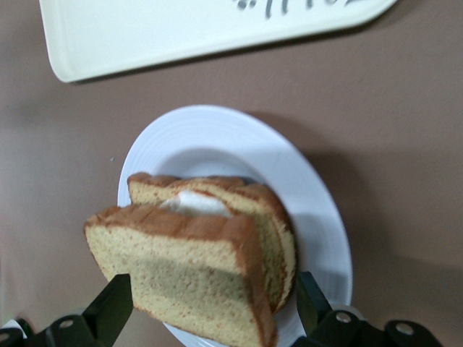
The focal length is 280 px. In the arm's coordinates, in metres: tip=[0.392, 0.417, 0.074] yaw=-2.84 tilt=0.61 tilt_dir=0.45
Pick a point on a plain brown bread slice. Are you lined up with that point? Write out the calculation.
Plain brown bread slice: pixel (193, 267)
Where the gripper would land if lowered straight down: (214, 276)
Error right in the image ≈ -0.013 m
Error up in the image ≈ 0.003 m
Image right, in the arm's axes = (cos(yaw), sin(yaw)) = (cos(-2.84), sin(-2.84)) = (-0.955, -0.297)
Image up, in the arm's axes = (-sin(yaw), cos(yaw)) = (0.297, -0.955)
Move = error right · image right + error up · image up = -0.013 · (-0.955, -0.297) + 0.003 · (0.297, -0.955) = (0.013, 0.001) m
Goal = tip + move = (0.392, 0.417) + (0.013, 0.001) = (0.405, 0.418) m
Distance to move = √(0.013² + 0.001²) = 0.013 m
Lined up (within 0.02 m)? 0.013 < 0.02, so yes
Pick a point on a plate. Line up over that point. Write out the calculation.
Plate: pixel (200, 140)
Where the gripper would land if lowered straight down: (214, 276)
Error right in the image ≈ -0.045 m
Error up in the image ≈ 0.075 m
Image right, in the arm's axes = (cos(yaw), sin(yaw)) = (cos(-2.84), sin(-2.84)) = (-0.955, -0.297)
Image up, in the arm's axes = (-sin(yaw), cos(yaw)) = (0.297, -0.955)
Move = error right · image right + error up · image up = -0.045 · (-0.955, -0.297) + 0.075 · (0.297, -0.955) = (0.065, -0.058) m
Goal = tip + move = (0.392, 0.417) + (0.065, -0.058) = (0.457, 0.359) m
Distance to move = √(0.065² + (-0.058)²) = 0.087 m
Lined up to begin with (within 0.02 m)? 0.087 ≥ 0.02, so no
